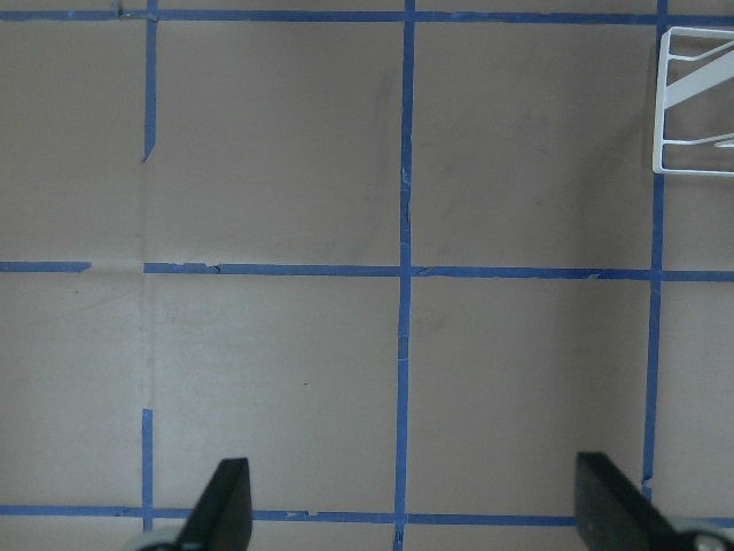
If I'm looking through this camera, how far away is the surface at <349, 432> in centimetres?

51.4

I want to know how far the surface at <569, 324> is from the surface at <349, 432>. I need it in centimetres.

23.4

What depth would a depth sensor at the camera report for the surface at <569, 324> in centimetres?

50.7

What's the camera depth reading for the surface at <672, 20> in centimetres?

49.3

